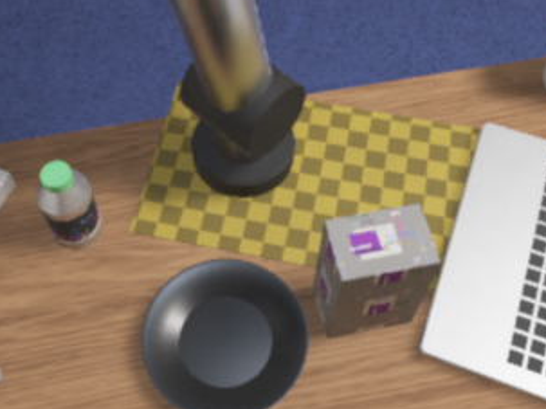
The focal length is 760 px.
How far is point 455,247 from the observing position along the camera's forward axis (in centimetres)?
84.0

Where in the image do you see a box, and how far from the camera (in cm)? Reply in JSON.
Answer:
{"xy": [373, 269], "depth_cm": 67.5}

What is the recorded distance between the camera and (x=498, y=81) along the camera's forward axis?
0.971 metres

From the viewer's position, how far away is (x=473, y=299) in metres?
0.812

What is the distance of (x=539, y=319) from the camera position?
80.3 centimetres

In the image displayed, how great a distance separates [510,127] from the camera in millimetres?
937

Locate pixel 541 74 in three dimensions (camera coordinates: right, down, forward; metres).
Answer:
(0.342, -0.167, 0.978)

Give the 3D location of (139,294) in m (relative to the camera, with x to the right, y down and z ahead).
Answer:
(-0.143, 0.095, 0.818)

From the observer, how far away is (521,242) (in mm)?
846

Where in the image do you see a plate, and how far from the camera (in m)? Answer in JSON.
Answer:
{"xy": [224, 339], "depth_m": 0.793}

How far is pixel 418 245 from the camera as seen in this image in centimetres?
68.7

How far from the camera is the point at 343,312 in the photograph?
0.739 m
